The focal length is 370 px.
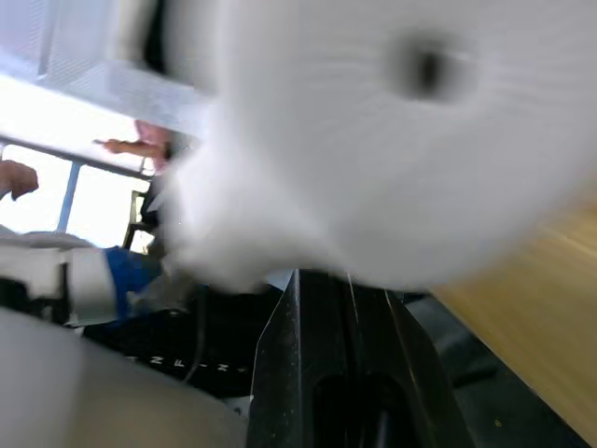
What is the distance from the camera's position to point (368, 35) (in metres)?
0.063

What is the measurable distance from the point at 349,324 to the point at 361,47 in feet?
0.163

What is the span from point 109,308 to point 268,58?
11.66 inches

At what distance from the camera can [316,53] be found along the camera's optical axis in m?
0.064

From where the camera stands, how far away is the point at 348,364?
0.204 feet

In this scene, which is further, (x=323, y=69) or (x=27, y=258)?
(x=27, y=258)

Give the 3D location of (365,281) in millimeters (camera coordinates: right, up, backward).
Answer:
(12, -10, -63)

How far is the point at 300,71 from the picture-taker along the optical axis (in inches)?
2.55

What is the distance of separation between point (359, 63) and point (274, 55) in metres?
0.015

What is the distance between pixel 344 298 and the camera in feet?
0.231

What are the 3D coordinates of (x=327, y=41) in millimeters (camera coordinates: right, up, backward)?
(5, 31, -63)

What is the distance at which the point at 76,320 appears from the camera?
0.952ft

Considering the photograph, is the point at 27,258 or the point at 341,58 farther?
the point at 27,258

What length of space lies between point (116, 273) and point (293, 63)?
292mm

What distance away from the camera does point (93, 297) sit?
292mm

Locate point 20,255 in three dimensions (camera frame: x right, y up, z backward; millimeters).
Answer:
(-223, -27, -289)

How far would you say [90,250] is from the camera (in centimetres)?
31.3

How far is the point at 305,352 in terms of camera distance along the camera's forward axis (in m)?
0.061

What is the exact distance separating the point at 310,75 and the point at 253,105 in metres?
0.012

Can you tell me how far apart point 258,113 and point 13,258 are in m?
0.311
